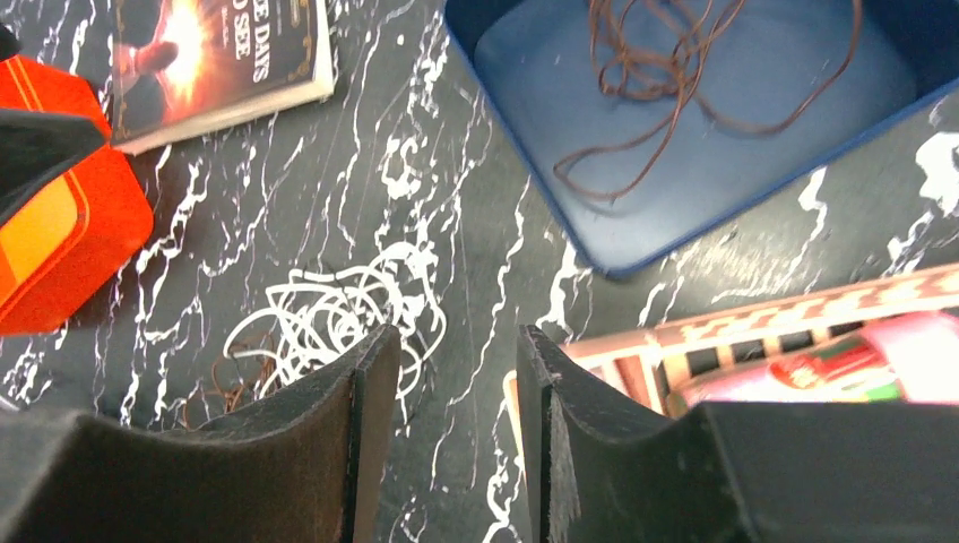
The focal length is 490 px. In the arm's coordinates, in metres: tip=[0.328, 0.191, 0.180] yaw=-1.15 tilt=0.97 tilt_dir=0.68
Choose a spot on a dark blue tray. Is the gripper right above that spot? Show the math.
Dark blue tray: at (520, 39)
Where the gripper would land: (559, 317)
Offset right in the picture ≈ -0.020 m
Offset up in the picture ≈ 0.176 m
Picture right, in the arm's axes = (cos(yaw), sin(yaw)) = (cos(-1.15), sin(-1.15)) = (0.408, -0.913)
Picture up, in the arm's axes = (-sin(yaw), cos(yaw)) = (0.913, 0.408)
Move = offset right · picture right + offset up · picture up = -0.020 · (0.408, -0.913) + 0.176 · (0.913, 0.408) = (0.153, 0.090) m
Goal = tip + move = (0.328, 0.191) + (0.153, 0.090) = (0.481, 0.281) m
Length of the move = √(0.153² + 0.090²) = 0.178 m
Lined up (within 0.02 m)? 0.178 ≥ 0.02, so no
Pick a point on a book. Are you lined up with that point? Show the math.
Book: at (221, 61)
Where the gripper would land: (559, 317)
Offset right in the picture ≈ -0.255 m
Offset up in the picture ≈ 0.199 m
Picture right, in the arm's axes = (cos(yaw), sin(yaw)) = (cos(-1.15), sin(-1.15)) = (0.408, -0.913)
Picture up, in the arm's axes = (-sin(yaw), cos(yaw)) = (0.913, 0.408)
Move = offset right · picture right + offset up · picture up = -0.255 · (0.408, -0.913) + 0.199 · (0.913, 0.408) = (0.078, 0.314) m
Goal = tip + move = (0.328, 0.191) + (0.078, 0.314) = (0.406, 0.505) m
Length of the move = √(0.078² + 0.314²) = 0.324 m
Lined up (within 0.02 m)? 0.324 ≥ 0.02, so no
